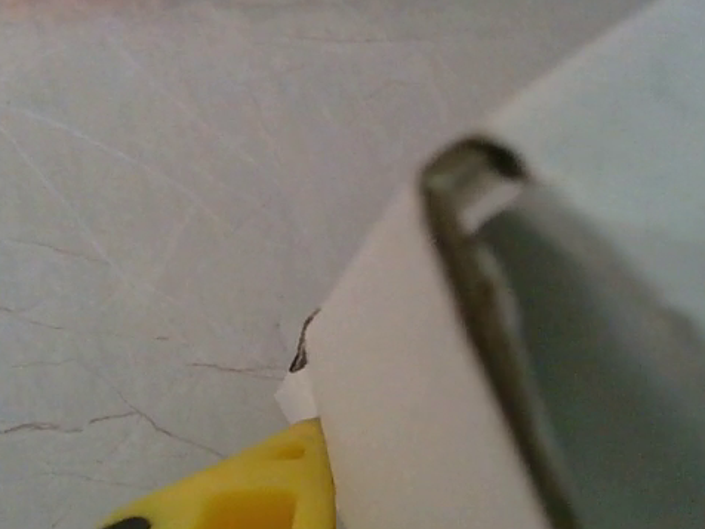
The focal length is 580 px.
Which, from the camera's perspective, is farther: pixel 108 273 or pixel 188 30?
pixel 188 30

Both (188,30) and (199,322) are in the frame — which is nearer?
(199,322)

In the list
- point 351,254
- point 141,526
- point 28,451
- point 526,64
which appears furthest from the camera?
point 526,64

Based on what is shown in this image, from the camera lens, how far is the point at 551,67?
0.184 meters

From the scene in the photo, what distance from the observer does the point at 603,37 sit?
191mm

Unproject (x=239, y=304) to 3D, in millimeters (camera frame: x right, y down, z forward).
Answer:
(-28, 10, 145)

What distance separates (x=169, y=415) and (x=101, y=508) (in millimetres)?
23

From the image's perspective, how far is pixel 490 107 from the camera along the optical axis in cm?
17.4

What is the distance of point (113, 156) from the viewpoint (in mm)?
149

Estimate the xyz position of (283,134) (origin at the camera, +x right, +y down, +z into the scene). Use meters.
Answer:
(-0.019, -0.036, 0.159)

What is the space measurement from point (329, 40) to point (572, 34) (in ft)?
0.271

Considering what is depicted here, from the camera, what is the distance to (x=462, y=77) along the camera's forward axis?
176 mm

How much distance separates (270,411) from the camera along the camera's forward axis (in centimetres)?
13.9

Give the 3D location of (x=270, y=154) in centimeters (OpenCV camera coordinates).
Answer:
(-2.2, -3.0, 15.7)

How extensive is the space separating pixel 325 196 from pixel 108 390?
0.234 ft

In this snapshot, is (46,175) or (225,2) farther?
(225,2)

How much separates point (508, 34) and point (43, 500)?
180 millimetres

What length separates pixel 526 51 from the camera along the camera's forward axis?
0.183 metres

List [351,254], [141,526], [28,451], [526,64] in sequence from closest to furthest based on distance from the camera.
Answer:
[141,526]
[28,451]
[351,254]
[526,64]

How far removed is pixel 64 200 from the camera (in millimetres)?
143

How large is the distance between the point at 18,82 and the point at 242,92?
0.058m

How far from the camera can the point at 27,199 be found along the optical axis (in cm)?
14.2
